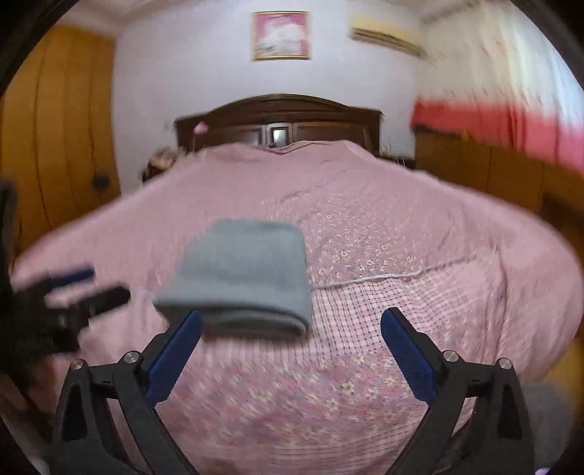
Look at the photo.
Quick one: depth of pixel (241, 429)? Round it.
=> 13cm
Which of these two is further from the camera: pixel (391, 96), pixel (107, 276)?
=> pixel (391, 96)
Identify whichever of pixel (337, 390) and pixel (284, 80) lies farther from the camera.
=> pixel (284, 80)
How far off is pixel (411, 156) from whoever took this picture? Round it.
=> 254cm
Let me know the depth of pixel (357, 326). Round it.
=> 21cm
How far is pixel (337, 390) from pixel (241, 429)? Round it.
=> 8cm
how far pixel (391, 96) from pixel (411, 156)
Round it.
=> 85cm
